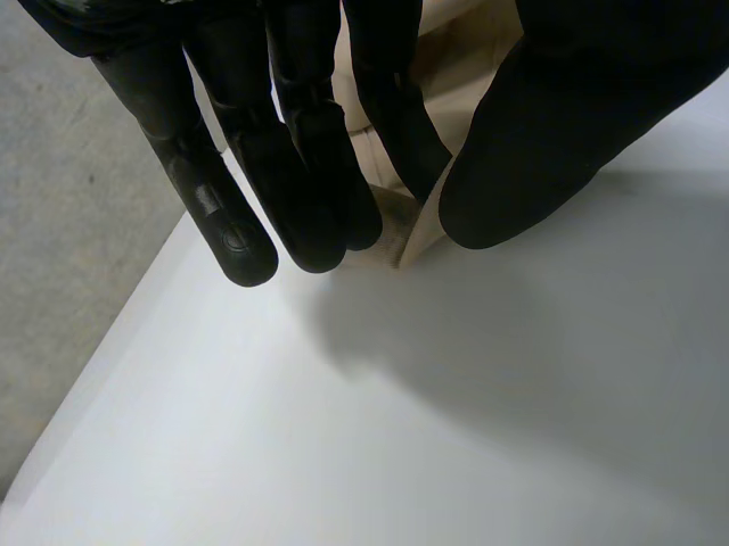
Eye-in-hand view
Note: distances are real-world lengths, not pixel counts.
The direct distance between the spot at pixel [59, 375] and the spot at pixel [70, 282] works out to 11.1 centimetres.
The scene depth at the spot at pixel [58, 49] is 45.8 centimetres.
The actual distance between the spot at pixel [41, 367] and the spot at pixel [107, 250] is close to 15.1 centimetres.
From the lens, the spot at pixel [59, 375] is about 51.2 centimetres away.
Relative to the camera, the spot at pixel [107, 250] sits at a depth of 51.3 centimetres.
